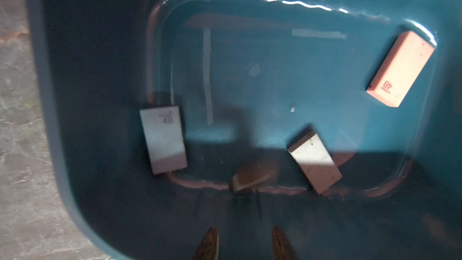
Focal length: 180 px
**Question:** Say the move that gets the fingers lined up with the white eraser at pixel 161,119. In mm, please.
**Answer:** 58 mm to the left; 43 mm up

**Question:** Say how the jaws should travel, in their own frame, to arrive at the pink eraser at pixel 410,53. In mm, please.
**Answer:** 118 mm to the right; 81 mm up; 74 mm forward

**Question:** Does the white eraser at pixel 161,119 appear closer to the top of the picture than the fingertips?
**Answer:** yes

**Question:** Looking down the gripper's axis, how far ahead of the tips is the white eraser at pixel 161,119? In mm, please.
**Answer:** 52 mm

